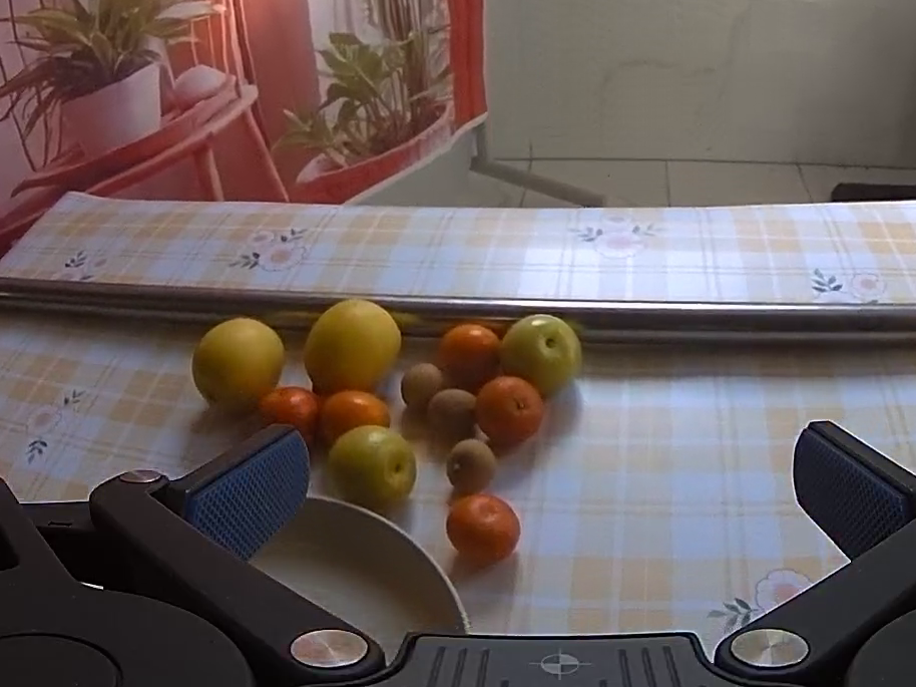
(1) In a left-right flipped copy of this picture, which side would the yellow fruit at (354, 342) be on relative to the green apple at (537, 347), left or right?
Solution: right
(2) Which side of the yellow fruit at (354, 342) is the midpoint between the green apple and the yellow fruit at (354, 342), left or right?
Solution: right
